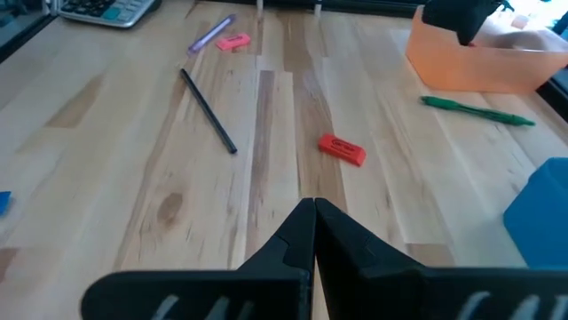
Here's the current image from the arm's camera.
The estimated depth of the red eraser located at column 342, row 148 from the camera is 29.7 centimetres.
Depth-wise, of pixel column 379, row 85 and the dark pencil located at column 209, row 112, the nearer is the dark pencil located at column 209, row 112.
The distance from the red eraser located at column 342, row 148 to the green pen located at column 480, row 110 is 20.7 centimetres.
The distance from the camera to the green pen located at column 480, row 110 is 36.3 centimetres.
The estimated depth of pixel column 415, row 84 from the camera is 39.8 centimetres.
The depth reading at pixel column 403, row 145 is 31.5 centimetres.
